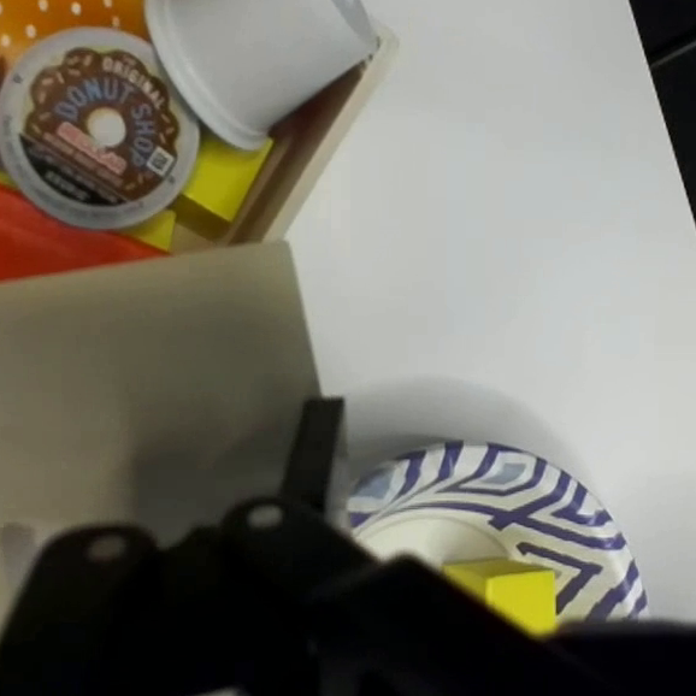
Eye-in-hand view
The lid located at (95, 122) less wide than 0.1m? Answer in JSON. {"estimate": true}
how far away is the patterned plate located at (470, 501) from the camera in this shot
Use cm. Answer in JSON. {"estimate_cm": 31.4}
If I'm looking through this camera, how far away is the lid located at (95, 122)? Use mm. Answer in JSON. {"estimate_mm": 216}
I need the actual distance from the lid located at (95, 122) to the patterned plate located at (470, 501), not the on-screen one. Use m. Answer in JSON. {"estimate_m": 0.178}
